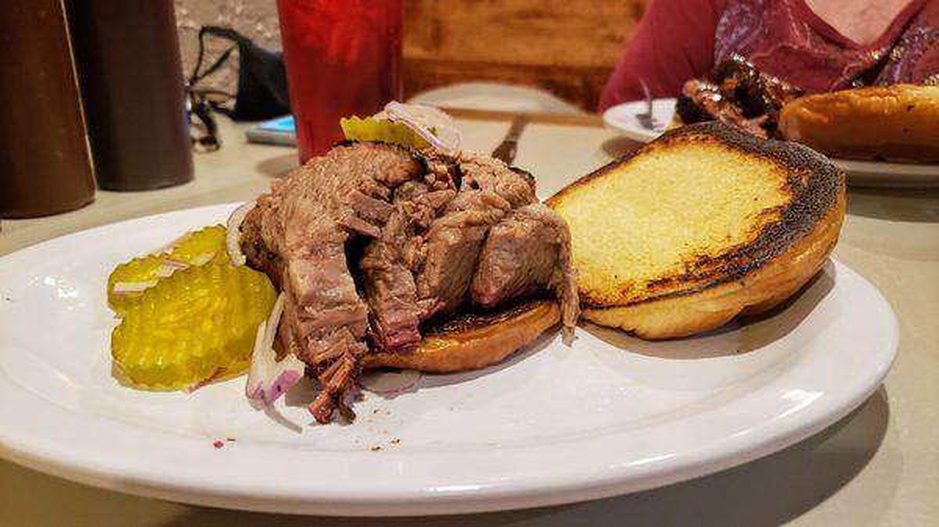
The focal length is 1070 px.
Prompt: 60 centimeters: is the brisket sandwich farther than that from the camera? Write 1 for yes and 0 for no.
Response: 0

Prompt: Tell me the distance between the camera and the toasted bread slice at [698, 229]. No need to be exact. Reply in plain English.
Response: The photo places the toasted bread slice at [698, 229] at a depth of 41 centimeters.

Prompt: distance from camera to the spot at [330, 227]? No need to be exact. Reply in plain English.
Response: The spot at [330, 227] is at a depth of 35 centimeters.

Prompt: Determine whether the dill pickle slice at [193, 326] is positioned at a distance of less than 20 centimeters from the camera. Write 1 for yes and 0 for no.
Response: 0

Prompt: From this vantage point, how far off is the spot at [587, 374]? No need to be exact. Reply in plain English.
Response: The distance from the camera to the spot at [587, 374] comes out to 36 centimeters.

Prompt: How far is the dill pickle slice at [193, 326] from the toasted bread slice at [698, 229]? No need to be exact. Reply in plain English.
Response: The distance of the dill pickle slice at [193, 326] from the toasted bread slice at [698, 229] is about 19 centimeters.

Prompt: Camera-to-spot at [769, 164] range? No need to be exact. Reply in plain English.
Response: The spot at [769, 164] is at a depth of 42 centimeters.

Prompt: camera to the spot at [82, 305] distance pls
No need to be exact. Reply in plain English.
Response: From the viewpoint of this photo, the spot at [82, 305] is 40 centimeters away.

